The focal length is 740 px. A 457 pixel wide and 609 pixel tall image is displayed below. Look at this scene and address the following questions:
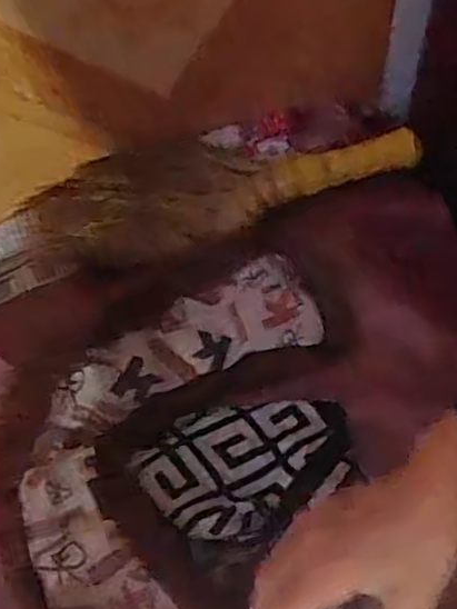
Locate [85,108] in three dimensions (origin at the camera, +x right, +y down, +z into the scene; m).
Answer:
(-0.118, -0.162, 0.667)

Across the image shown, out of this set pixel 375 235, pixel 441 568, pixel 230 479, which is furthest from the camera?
pixel 375 235

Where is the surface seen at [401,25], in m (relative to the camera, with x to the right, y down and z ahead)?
(0.169, -0.266, 0.734)

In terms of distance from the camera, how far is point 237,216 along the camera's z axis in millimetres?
666

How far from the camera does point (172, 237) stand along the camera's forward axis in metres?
0.66

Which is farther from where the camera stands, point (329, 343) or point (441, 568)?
point (329, 343)

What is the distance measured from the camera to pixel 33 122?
25.79 inches

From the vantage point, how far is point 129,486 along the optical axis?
1.769 feet

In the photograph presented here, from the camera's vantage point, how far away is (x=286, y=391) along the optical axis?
0.59m

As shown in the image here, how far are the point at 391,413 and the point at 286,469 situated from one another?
0.342 ft

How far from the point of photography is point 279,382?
0.59 metres

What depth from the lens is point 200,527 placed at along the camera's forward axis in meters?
0.51

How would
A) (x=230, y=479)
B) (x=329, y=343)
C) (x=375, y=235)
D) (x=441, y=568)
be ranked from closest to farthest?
(x=441, y=568) → (x=230, y=479) → (x=329, y=343) → (x=375, y=235)

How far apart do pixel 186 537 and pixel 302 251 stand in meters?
0.27

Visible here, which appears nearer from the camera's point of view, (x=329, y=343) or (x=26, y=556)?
(x=26, y=556)

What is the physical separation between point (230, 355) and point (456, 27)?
1.348 feet

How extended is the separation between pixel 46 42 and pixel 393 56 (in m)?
0.34

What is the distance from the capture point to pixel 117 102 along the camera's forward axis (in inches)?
26.62

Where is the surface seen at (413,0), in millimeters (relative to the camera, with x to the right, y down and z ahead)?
(175, -282, 718)

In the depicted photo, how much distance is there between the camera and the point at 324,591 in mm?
353

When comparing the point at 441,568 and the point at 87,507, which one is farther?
the point at 87,507

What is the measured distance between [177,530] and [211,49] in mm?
412

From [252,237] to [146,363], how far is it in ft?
0.50
